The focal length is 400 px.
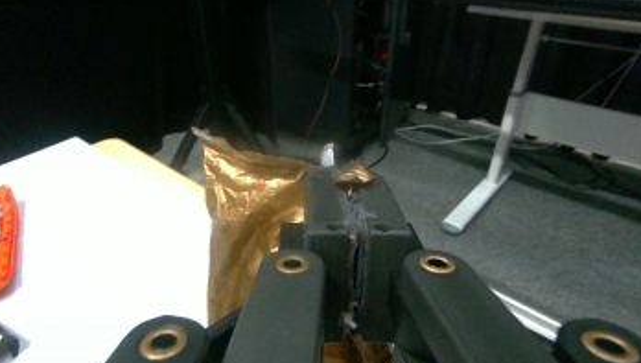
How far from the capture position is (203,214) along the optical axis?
0.470m

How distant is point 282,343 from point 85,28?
55.12 inches

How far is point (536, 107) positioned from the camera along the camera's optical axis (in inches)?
55.24

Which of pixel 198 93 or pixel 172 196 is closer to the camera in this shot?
pixel 172 196

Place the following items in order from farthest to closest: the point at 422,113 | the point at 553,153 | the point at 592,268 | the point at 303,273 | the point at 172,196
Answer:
the point at 422,113
the point at 553,153
the point at 592,268
the point at 172,196
the point at 303,273

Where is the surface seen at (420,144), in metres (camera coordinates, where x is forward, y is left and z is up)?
(1.879, -0.462, 0.171)

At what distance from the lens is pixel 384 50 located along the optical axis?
185.6cm

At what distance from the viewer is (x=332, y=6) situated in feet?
4.434

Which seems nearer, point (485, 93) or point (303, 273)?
point (303, 273)

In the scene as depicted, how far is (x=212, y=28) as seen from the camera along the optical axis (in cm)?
143.1

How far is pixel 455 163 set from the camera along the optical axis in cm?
175.0

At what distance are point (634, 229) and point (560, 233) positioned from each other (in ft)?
0.858

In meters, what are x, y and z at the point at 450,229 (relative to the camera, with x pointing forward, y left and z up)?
(1.375, -0.438, -0.162)

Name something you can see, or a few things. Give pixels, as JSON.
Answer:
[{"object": "crumpled foil", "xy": [255, 229]}]

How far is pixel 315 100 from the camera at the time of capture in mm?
1545

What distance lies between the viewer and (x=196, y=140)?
1.599 meters

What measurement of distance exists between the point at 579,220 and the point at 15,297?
5.311 ft

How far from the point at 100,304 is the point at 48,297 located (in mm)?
54
